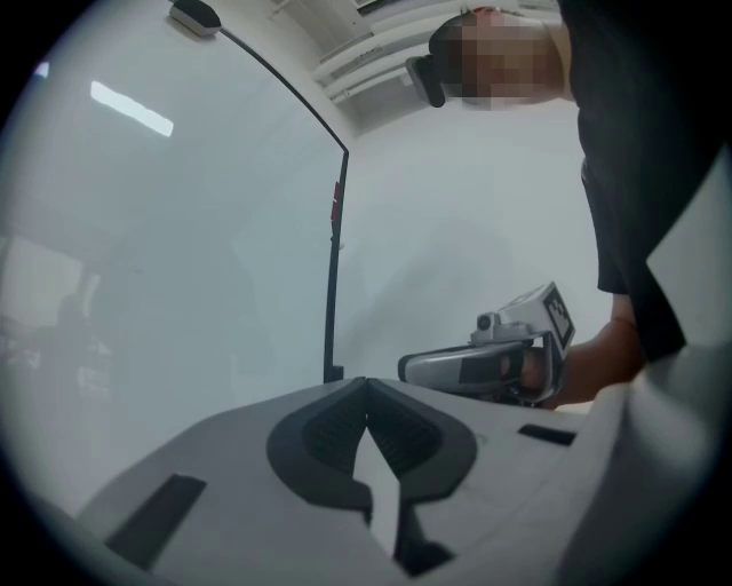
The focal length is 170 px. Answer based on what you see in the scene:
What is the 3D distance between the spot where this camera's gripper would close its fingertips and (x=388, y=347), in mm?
530

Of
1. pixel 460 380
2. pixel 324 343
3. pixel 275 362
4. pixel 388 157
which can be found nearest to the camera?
pixel 460 380

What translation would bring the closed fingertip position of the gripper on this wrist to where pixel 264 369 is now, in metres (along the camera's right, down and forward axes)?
(-0.138, 0.044, 0.083)

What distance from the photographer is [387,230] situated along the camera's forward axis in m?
0.751

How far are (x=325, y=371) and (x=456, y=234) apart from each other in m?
0.623

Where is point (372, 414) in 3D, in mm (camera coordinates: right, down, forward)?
(4, 78, 97)

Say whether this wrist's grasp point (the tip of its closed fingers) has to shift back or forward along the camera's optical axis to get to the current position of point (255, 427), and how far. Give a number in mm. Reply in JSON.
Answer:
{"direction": "back", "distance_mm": 62}

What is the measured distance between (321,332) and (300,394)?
0.217 m

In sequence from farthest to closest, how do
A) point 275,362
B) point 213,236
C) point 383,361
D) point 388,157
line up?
point 388,157 > point 383,361 > point 275,362 > point 213,236

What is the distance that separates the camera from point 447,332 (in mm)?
523

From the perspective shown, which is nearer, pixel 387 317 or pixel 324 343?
pixel 324 343

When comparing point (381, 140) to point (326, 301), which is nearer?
point (326, 301)

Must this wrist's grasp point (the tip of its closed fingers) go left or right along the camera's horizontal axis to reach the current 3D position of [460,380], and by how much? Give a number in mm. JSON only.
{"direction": "right", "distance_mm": 69}

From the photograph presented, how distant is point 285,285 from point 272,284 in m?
0.021

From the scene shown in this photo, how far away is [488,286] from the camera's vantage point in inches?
19.21

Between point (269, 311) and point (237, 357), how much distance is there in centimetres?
7.1

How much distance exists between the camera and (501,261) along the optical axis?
48.0 centimetres

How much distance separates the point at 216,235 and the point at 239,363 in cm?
15.2

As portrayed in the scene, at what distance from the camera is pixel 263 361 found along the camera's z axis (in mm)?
194

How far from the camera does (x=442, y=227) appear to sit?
620 mm

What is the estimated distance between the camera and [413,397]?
8.1 centimetres

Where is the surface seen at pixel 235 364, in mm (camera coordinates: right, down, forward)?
(-150, 82, 162)

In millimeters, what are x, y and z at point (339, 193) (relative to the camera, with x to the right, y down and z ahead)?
(-66, -243, 386)

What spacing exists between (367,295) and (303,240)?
1.501 feet

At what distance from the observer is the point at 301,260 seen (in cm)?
27.3

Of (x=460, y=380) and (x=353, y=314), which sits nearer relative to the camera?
(x=460, y=380)

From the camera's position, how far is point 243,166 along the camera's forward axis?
0.181 m
